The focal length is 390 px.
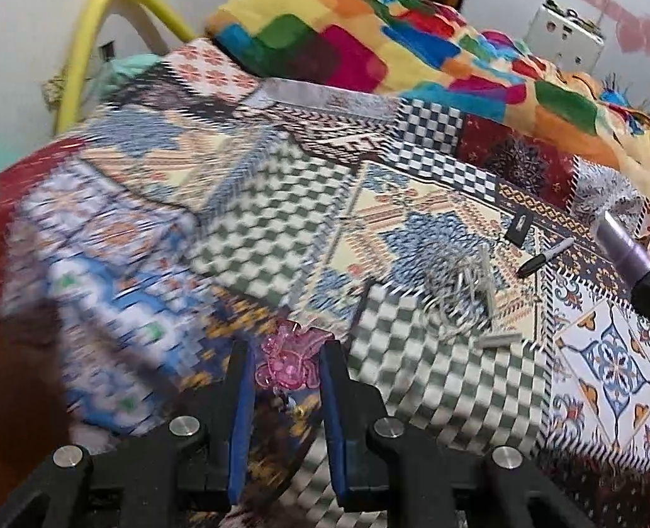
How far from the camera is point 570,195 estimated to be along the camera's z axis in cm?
52.1

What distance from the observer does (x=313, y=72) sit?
2.011ft

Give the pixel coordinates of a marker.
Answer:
[542,256]

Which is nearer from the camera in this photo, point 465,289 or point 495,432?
point 495,432

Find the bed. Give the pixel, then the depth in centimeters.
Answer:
(263, 227), 36.0 centimeters

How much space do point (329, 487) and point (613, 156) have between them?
2.162 ft

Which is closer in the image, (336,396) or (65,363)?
(336,396)

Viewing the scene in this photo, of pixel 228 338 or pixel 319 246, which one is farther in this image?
pixel 319 246

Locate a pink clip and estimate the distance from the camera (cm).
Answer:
(288, 364), 12.1 cm

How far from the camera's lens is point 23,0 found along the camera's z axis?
57.9 centimetres

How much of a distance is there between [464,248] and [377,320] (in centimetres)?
13.8

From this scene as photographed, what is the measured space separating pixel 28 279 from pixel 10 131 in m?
0.887

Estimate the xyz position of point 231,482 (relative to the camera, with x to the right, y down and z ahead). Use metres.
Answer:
(-0.018, 0.044, 0.068)

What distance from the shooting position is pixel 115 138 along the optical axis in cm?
34.5

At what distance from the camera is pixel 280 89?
2.064 feet

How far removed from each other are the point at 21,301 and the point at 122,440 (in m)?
0.145

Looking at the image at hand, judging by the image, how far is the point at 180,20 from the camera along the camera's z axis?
1151 millimetres

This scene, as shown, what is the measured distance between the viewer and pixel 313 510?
27.2 cm

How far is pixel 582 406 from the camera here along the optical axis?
29.3cm

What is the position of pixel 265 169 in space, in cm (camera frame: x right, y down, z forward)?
(-6.2, -10.0, 39.7)
